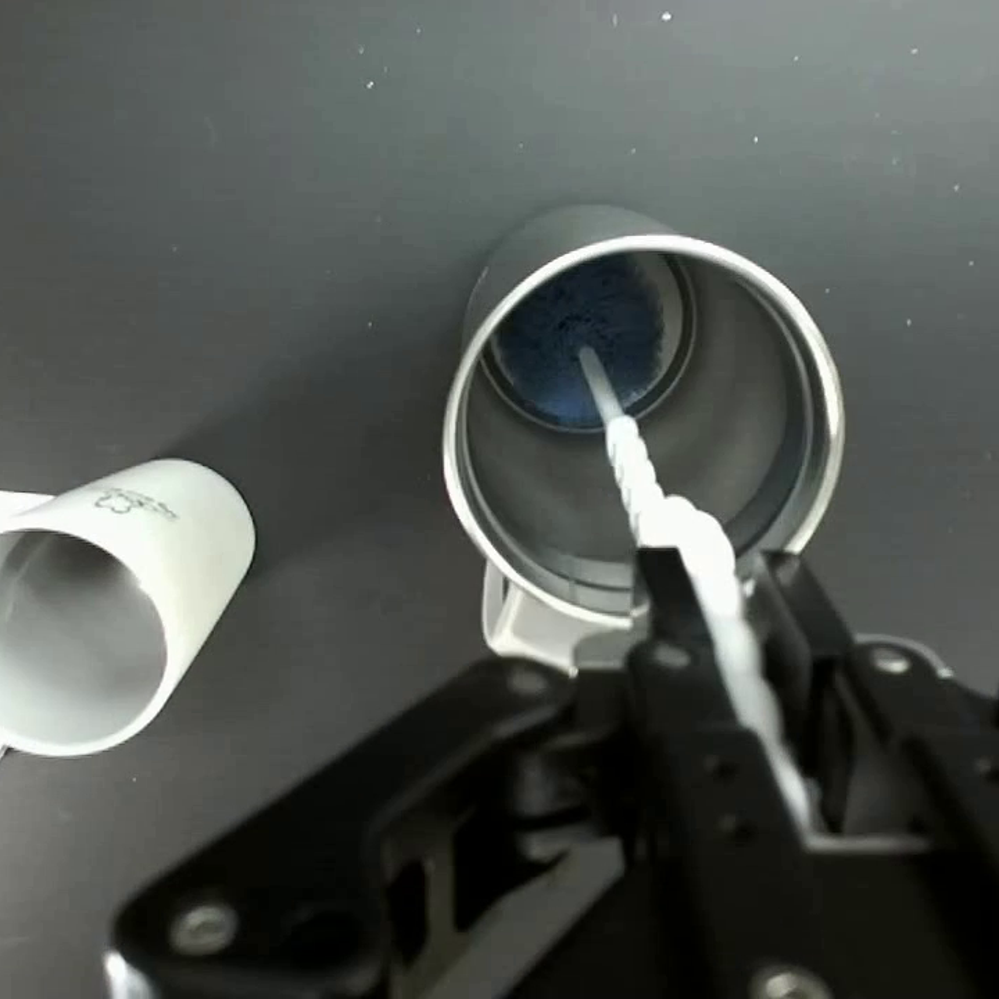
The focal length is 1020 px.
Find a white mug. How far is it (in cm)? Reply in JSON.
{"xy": [88, 580], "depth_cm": 43.3}
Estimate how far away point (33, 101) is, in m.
0.409
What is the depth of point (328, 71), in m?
0.407
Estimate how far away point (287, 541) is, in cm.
46.1
